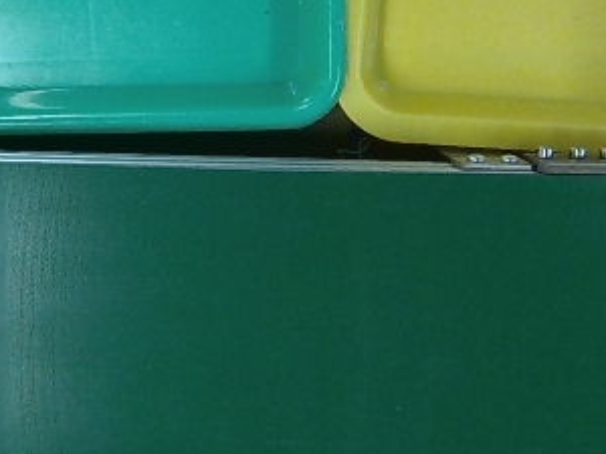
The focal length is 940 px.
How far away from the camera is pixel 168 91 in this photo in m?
0.466

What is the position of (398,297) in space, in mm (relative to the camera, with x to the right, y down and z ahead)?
(43, 32, 436)

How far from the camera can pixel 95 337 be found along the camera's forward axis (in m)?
0.432

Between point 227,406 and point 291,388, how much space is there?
0.031 m

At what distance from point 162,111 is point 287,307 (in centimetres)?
11.1

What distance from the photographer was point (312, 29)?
45.3cm

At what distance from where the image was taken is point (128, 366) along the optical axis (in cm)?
43.6

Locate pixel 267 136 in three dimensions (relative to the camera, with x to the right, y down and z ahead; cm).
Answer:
(-1.8, -4.7, 48.3)

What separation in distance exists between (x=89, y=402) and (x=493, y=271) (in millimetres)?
195

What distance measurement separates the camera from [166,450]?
0.446 meters

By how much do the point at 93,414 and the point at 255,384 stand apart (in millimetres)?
77

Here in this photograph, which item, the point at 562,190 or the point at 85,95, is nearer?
the point at 562,190

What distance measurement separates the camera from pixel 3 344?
430 millimetres

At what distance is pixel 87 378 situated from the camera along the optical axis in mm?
436

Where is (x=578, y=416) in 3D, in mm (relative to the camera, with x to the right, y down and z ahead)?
(127, 87, 455)

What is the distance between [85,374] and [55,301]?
1.47 inches

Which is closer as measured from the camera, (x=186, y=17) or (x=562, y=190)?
(x=562, y=190)

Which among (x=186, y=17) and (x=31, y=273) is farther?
(x=186, y=17)

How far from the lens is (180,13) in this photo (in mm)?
463

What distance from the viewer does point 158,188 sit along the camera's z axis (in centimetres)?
41.7

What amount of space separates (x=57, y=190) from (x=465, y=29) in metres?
0.220
